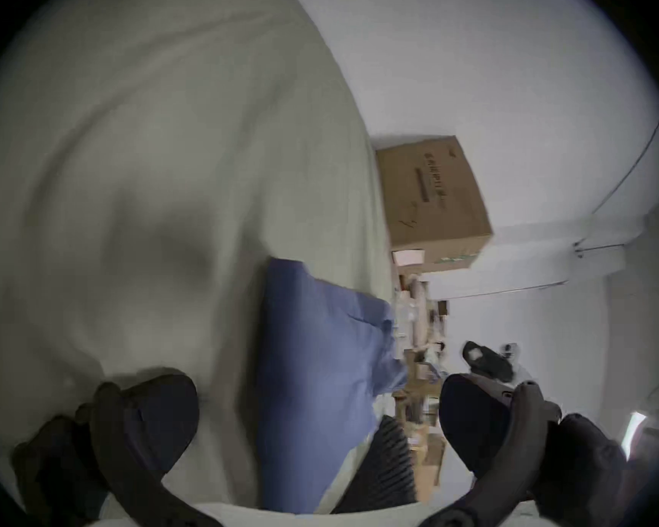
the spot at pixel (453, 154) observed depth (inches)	37.4
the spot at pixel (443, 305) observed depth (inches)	113.4
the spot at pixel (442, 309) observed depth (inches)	113.0
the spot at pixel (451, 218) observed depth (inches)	34.4
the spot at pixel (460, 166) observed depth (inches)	36.1
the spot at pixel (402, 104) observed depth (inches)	31.9
